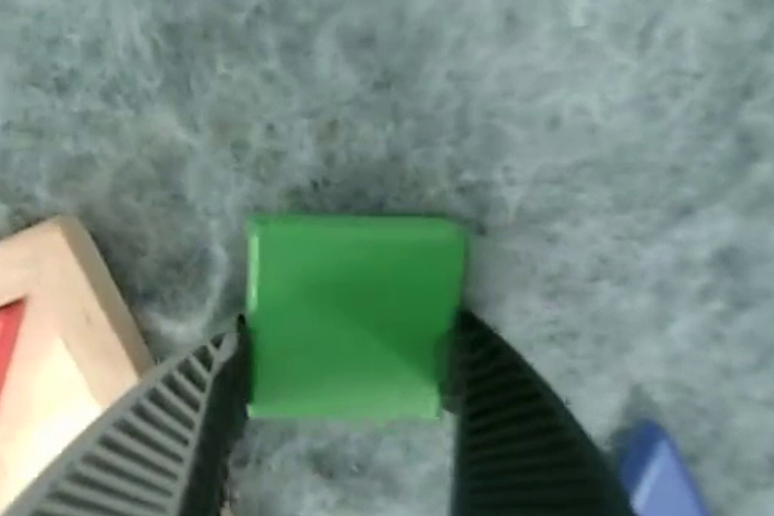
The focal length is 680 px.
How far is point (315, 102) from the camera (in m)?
0.11
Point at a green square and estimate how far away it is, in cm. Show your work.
Location: (353, 294)
Endpoints: (247, 315), (453, 318)
Size in pixels = sqrt((453 - 247)^2 + (318 - 315)^2) = 206 px
Real size ≈ 3.5 cm
Distance from the camera = focal length * real size / size in pixels = 680 * 3.5 / 206 = 11.6 cm
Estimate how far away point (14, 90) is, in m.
0.11
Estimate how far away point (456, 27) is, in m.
0.11
